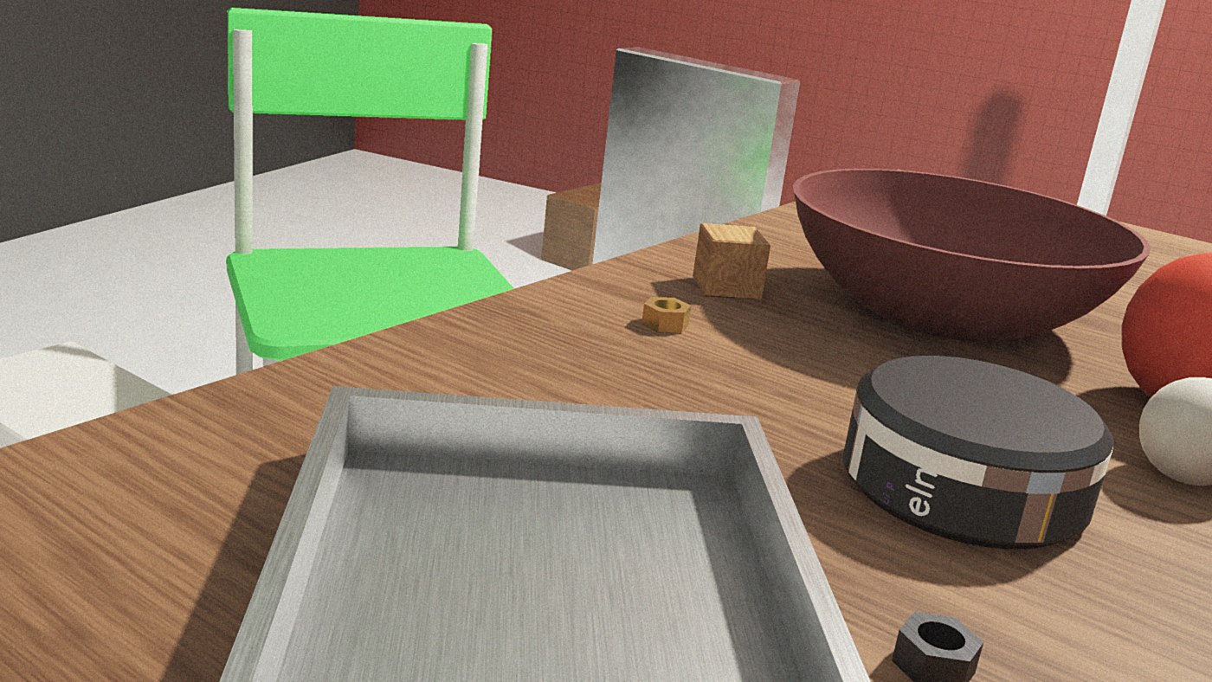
Quick one: the bowl @ 969,228 or the can @ 976,451, which is farther out from the camera? Tell me briefly.
Answer:
The bowl is farther.
Estimate the distance between the camera and pixel 526,409. Tell me briefly.
Answer:
Pixel 526,409 sits about 375 millimeters away.
What is the Euclidean distance between the can @ 976,451 and the cube @ 731,261? Tell me briefly.
Answer:
My estimate is 227 millimeters.
The cube @ 731,261 — depth? Tell me briefly.
Answer:
The cube @ 731,261 sits about 566 millimeters away.
Tell me which of pixel 336,581 and pixel 1116,354 is more distant from the lens. Tell me briefly.
Answer:
Pixel 1116,354 is the more distant one.
What's the depth to pixel 286,646? Tell me briefly.
Answer:
Approximately 281 millimeters.
